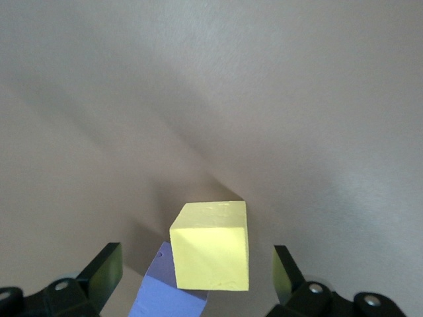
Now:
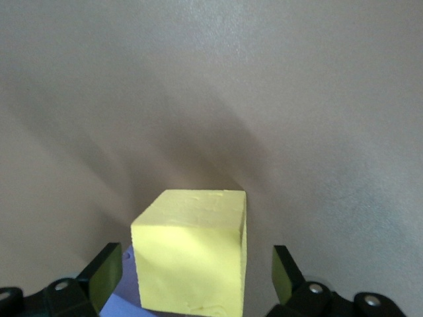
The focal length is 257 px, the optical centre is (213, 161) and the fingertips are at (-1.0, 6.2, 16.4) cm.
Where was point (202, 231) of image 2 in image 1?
[219, 230]
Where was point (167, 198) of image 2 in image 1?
[189, 209]
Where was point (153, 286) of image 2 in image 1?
[185, 272]
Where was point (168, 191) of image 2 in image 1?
[188, 204]
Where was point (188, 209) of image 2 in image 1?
[206, 216]
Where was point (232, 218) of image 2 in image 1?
[237, 220]
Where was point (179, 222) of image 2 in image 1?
[202, 225]
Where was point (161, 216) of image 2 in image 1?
[188, 221]
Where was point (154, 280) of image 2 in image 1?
[186, 267]
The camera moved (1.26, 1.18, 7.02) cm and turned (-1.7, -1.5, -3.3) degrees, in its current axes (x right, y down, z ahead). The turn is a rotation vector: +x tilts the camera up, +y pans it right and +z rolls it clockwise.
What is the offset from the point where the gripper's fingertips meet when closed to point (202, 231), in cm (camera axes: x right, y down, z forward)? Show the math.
Same point in image 1: (219, 230)
Lens distortion: small
Without the rotation = (219, 230) rotated by (1.7, 1.5, 3.3) degrees = (222, 222)
Shift in x = 222 - 202 = 20 px
Pixels from centre = 222 - 213 = 9 px
Depth = (focal length × move right - pixels from centre × move ahead) / shift = (257 × 1.26 - 9 × 7.02) / 20 = (323.82 - 63.18) / 20 = 260.64 / 20 = 13.0 cm
Right of the camera = (x - centre x) × depth / focal length = (202 - 213) × 13.0 / 257 = -0.6 cm
Down from the camera = (y - centre y) × depth / focal length = (231 - 161) × 13.0 / 257 = 3.5 cm
Offset = (right, down, depth) - fingertips = (-0.6, 3.5, 13.0) - (-1.0, 6.2, 16.4) = (0.4, -2.7, -3.4) cm
Is that point where the fingertips would close? no
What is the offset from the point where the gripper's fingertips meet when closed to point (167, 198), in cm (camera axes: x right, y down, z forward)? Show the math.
Same point in image 1: (189, 209)
Lens distortion: small
Without the rotation = (189, 209) rotated by (1.7, 1.5, 3.3) degrees = (193, 200)
Shift in x = 193 - 167 = 26 px
Pixels from centre = 193 - 213 = -20 px
Depth = (focal length × move right - pixels from centre × move ahead) / shift = (257 × 1.26 - (-20) × 7.02) / 26 = (323.82 - (-140.4)) / 26 = 464.22 / 26 = 17.9 cm
Right of the camera = (x - centre x) × depth / focal length = (167 - 213) × 17.9 / 257 = -3.2 cm
Down from the camera = (y - centre y) × depth / focal length = (198 - 161) × 17.9 / 257 = 2.6 cm
Offset = (right, down, depth) - fingertips = (-3.2, 2.6, 17.9) - (-1.0, 6.2, 16.4) = (-2.2, -3.6, 1.5) cm
Is that point where the fingertips would close? no
